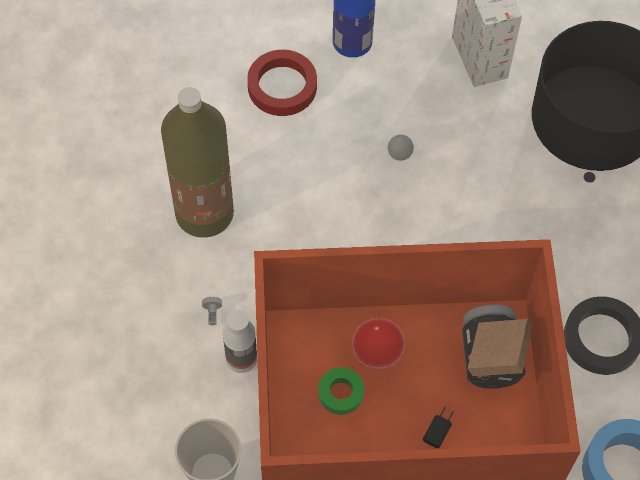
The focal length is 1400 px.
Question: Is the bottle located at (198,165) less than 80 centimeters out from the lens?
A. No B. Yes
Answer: A

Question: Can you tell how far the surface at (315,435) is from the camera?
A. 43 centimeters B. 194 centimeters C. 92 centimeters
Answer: B

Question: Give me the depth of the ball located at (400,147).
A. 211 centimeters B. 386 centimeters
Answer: A

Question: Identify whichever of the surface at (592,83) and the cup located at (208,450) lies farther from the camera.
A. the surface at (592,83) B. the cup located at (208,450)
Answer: A

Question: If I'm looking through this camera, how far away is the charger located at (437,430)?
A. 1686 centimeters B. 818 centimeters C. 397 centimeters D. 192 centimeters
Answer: D

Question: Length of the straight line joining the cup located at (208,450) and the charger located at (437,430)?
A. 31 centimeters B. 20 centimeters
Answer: A

